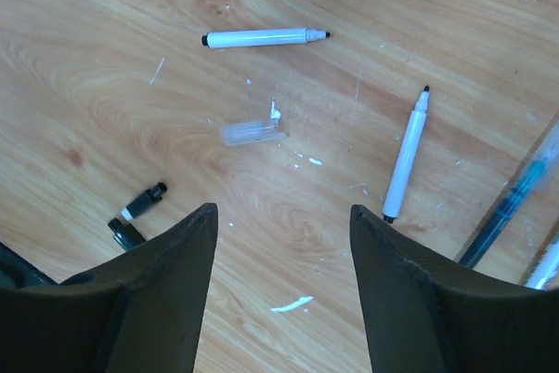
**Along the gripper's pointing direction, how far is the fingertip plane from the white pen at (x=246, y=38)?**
Still 13.1 centimeters.

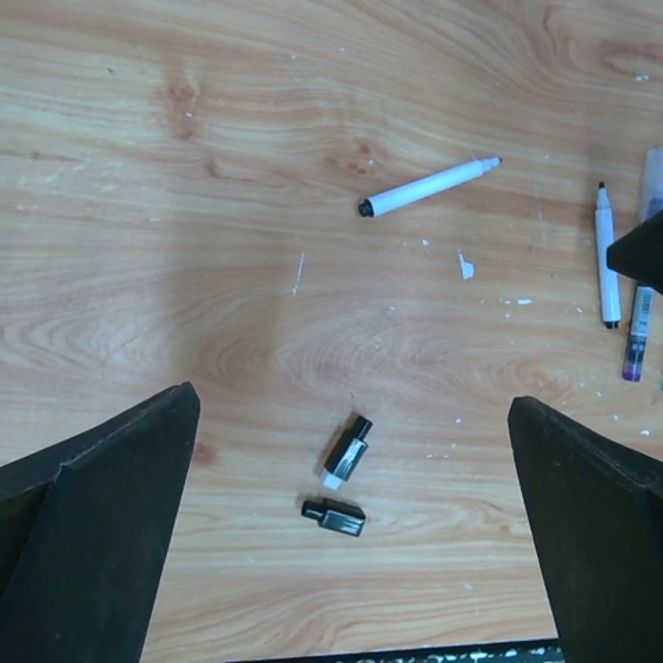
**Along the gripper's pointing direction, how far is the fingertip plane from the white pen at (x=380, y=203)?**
Still 14.7 centimeters.

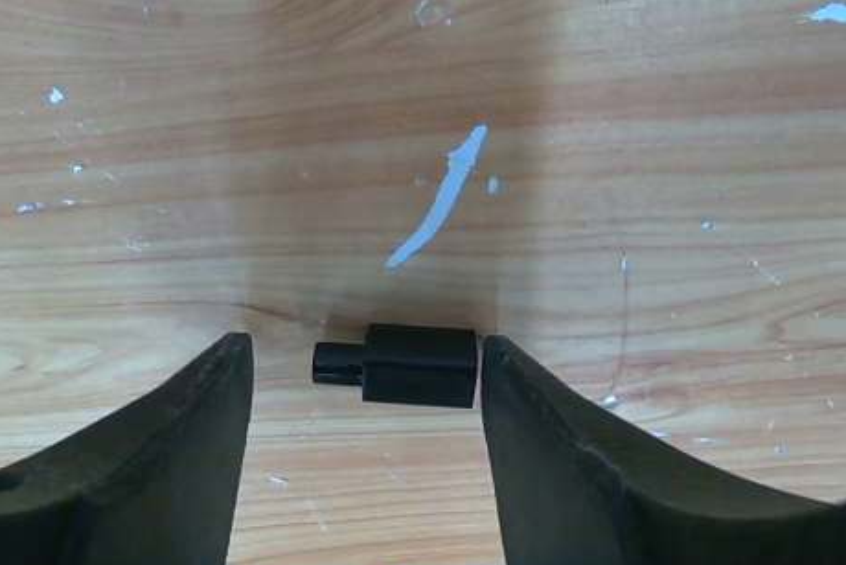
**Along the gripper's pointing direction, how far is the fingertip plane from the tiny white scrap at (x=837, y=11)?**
Still 2.3 centimeters.

